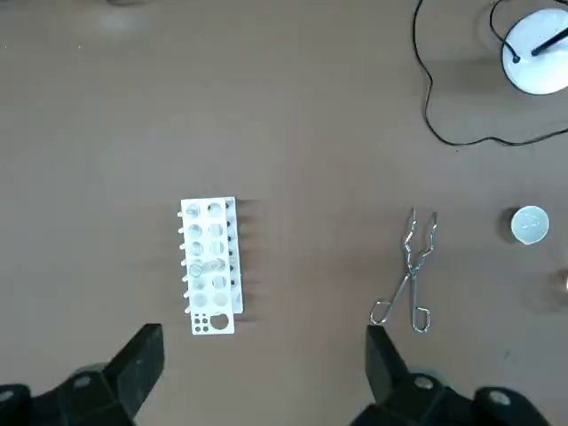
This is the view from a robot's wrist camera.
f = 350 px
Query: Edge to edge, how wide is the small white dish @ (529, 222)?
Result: Somewhere near 6.7 centimetres.
